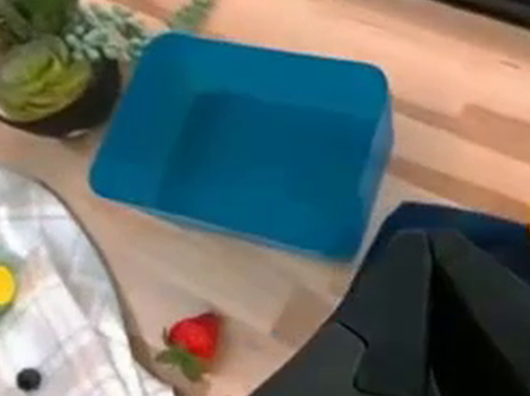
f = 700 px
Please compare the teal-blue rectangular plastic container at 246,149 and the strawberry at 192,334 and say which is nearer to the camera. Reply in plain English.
The strawberry, it seems.
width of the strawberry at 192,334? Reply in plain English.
It's about 3.6 cm across.
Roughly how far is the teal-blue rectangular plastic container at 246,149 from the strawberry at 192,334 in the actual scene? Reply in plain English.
About 14.3 cm.
